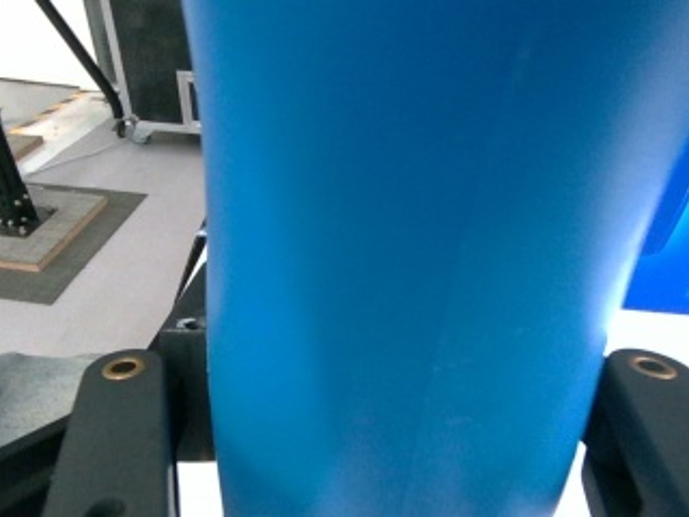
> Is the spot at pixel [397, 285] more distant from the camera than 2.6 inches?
No
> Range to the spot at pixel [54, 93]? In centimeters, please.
Around 253.6 centimeters
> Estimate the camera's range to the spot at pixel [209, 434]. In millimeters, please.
Around 81 millimeters
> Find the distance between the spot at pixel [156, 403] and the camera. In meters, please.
Around 0.065 meters
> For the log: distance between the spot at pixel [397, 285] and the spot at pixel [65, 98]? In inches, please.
Around 119.7 inches
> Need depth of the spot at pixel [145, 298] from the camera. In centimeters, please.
Around 127.4 centimeters
